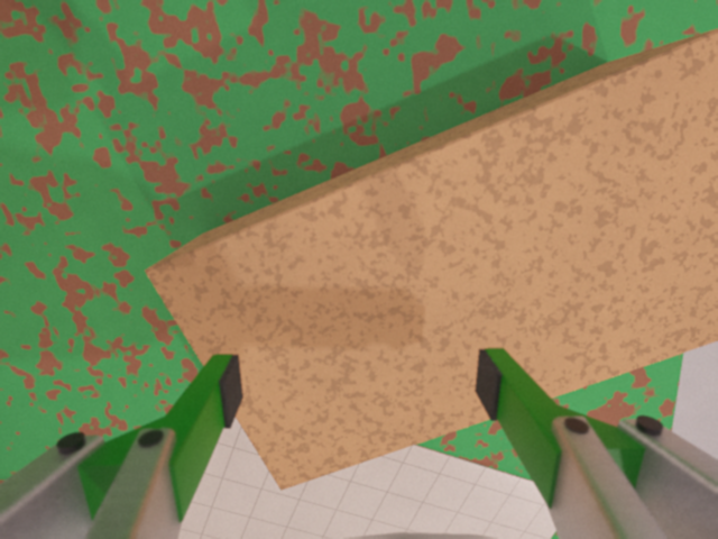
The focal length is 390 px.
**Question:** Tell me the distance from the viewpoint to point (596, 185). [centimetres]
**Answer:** 13.0cm

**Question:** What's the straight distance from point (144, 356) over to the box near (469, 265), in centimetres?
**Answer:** 18.0cm

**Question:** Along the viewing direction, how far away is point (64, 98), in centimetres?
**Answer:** 17.0cm

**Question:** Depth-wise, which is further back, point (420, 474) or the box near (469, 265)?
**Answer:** Point (420, 474)

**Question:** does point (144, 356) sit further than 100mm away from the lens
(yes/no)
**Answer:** Yes

